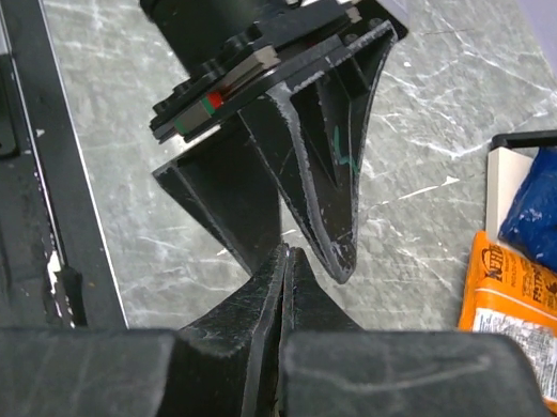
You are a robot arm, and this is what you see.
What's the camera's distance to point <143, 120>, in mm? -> 464 millimetres.
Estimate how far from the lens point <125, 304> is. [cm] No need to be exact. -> 40 centimetres.
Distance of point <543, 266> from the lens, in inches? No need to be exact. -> 19 inches.
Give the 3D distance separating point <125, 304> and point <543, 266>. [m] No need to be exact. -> 0.46 metres.
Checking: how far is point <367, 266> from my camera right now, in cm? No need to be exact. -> 47 centimetres.
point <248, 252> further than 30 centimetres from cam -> No.
